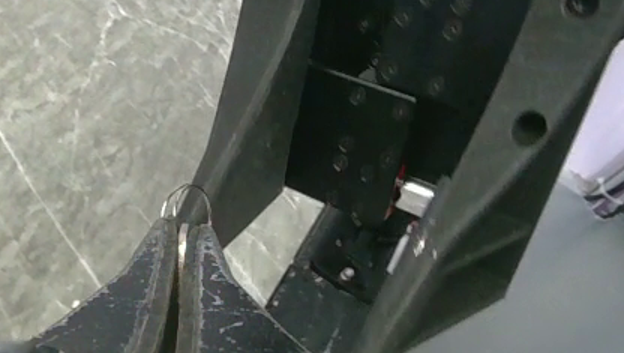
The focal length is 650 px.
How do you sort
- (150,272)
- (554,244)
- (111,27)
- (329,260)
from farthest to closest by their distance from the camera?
(554,244)
(111,27)
(329,260)
(150,272)

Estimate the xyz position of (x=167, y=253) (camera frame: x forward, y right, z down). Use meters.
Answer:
(0.119, -0.027, 0.014)

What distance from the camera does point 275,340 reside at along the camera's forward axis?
0.084 m

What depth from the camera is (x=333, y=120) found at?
0.737 feet

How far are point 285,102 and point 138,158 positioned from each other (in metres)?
0.459

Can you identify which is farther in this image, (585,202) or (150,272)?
(585,202)

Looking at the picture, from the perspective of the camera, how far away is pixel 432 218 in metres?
0.168

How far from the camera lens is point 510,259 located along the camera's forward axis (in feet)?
0.640

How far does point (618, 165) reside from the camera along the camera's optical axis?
0.875 meters

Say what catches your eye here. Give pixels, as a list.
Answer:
- thin wire keyring [188,199]

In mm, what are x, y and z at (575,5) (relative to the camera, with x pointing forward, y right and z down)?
(171, 65, -43)

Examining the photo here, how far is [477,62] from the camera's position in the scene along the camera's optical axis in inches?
7.81

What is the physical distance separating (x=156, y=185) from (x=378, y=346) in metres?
0.494

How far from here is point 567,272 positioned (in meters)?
0.794

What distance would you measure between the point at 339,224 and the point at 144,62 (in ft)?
0.923

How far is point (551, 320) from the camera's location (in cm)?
73.6

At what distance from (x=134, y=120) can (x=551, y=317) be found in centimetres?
49.0

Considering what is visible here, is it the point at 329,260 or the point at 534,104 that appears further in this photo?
the point at 329,260
